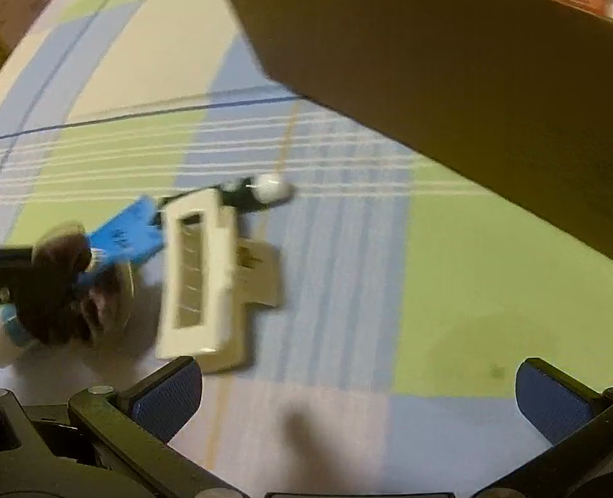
How much distance separates the camera from pixel (153, 297)?
a: 9.7in
b: 19.4in
Answer:
a
Could you check which is nearer to the camera, pixel (463, 17) or pixel (419, 198)?
a: pixel (463, 17)
b: pixel (419, 198)
Answer:
a
Does pixel (320, 330) fall at a range of less than 10in from the camera?
a: No
b: Yes
Answer:
b
Between pixel (392, 383) and pixel (357, 140), what's closest to the camera?
a: pixel (392, 383)
b: pixel (357, 140)
Answer:
a
How far does the camera sit from pixel (272, 348)?
a: 8.3in
b: 4.7in
Answer:
a
